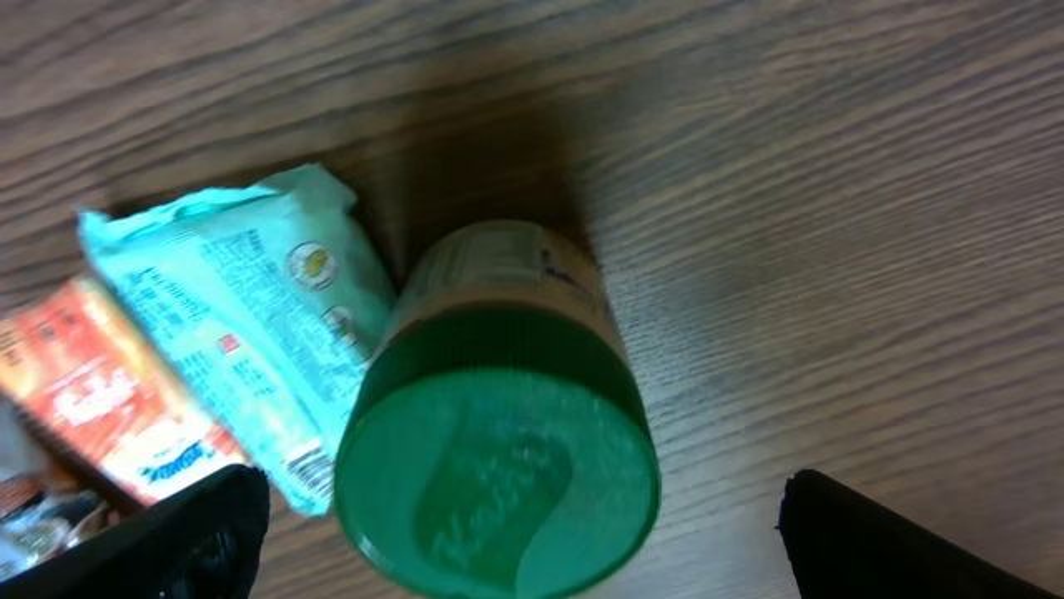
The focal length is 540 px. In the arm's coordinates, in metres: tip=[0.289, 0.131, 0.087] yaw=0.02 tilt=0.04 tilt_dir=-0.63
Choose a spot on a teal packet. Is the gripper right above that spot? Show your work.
Teal packet: pixel (230, 313)
Where the gripper would land: (525, 460)
Error right in the picture ≈ -0.082 m
Error up in the picture ≈ 0.003 m
Picture right, in the arm's axes = (cos(yaw), sin(yaw)) = (cos(0.02), sin(0.02)) = (1.000, 0.020)
Picture up, in the arm's axes = (-sin(yaw), cos(yaw)) = (-0.020, 1.000)
Move = error right · picture right + error up · picture up = -0.082 · (1.000, 0.020) + 0.003 · (-0.020, 1.000) = (-0.082, 0.001) m
Target = tip + move = (0.289, 0.131) + (-0.082, 0.001) = (0.207, 0.132) m
Distance to move = √((-0.082)² + 0.001²) = 0.082 m
Lined up (within 0.02 m)? 0.082 ≥ 0.02, so no
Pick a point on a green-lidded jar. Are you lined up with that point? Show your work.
Green-lidded jar: pixel (496, 480)
Where the gripper would land: (525, 460)
Error right in the picture ≈ -0.006 m
Error up in the picture ≈ -0.006 m
Picture right, in the arm's axes = (cos(yaw), sin(yaw)) = (cos(0.02), sin(0.02)) = (1.000, 0.020)
Picture up, in the arm's axes = (-sin(yaw), cos(yaw)) = (-0.020, 1.000)
Move = error right · picture right + error up · picture up = -0.006 · (1.000, 0.020) + (-0.006) · (-0.020, 1.000) = (-0.006, -0.006) m
Target = tip + move = (0.289, 0.131) + (-0.006, -0.006) = (0.283, 0.125) m
Distance to move = √((-0.006)² + (-0.006)²) = 0.008 m
Lined up (within 0.02 m)? 0.008 < 0.02, so yes
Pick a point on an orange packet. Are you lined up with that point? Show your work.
Orange packet: pixel (80, 396)
Where the gripper would land: (525, 460)
Error right in the picture ≈ -0.135 m
Error up in the picture ≈ -0.026 m, after correcting for the viewing angle (in raw pixels, the point is above the landing spot)
Picture right, in the arm's axes = (cos(yaw), sin(yaw)) = (cos(0.02), sin(0.02)) = (1.000, 0.020)
Picture up, in the arm's axes = (-sin(yaw), cos(yaw)) = (-0.020, 1.000)
Move = error right · picture right + error up · picture up = -0.135 · (1.000, 0.020) + (-0.026) · (-0.020, 1.000) = (-0.134, -0.029) m
Target = tip + move = (0.289, 0.131) + (-0.134, -0.029) = (0.155, 0.102) m
Distance to move = √((-0.134)² + (-0.029)²) = 0.137 m
Lined up (within 0.02 m)? 0.137 ≥ 0.02, so no
